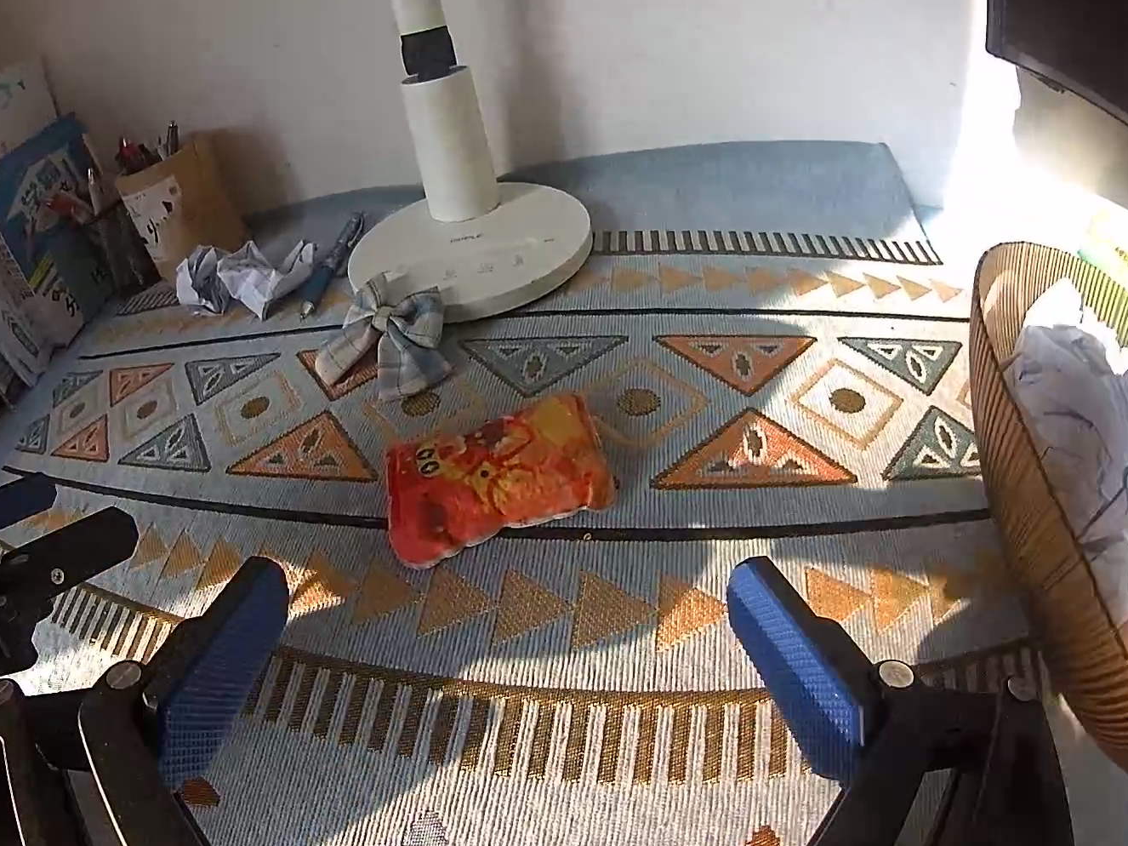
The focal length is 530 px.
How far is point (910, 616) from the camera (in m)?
0.132
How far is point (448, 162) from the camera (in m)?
0.305
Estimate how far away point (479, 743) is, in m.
0.139
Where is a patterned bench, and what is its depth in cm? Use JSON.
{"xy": [669, 744], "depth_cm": 12.8}
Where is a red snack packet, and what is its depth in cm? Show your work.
Position in the image: (498, 476)
Endpoints: (387, 514), (601, 441)
Span in pixels = √((601 - 387)² + (514 - 441)²) = 226 px
True span ≈ 8.3 cm
Depth = focal length × true span / span in pixels = 530 × 8.3 / 226 = 19.5 cm
